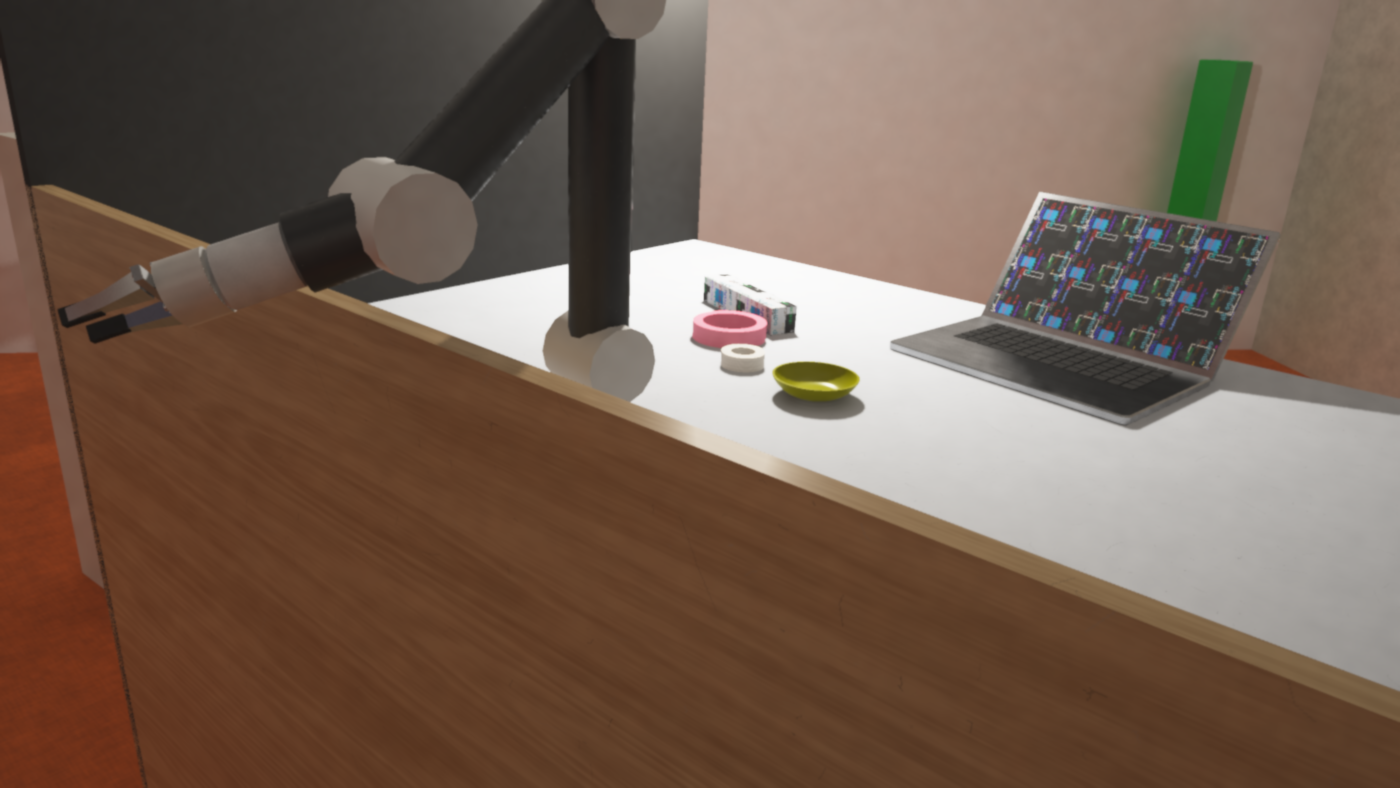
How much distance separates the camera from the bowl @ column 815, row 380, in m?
1.21

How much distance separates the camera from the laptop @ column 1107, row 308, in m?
1.39

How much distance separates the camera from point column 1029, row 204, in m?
4.11

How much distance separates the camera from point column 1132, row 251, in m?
1.39

